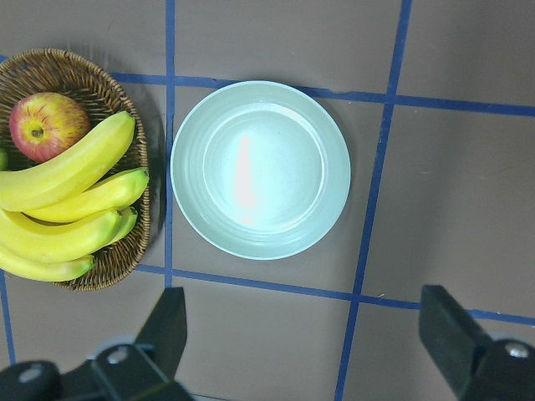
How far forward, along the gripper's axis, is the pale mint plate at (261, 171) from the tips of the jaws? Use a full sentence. The approach depth from the fingertips to the pale mint plate at (261, 171) is about 28.7 centimetres.
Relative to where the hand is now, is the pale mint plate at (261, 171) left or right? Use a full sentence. To bring the tool in line with the pale mint plate at (261, 171), nudge it left.
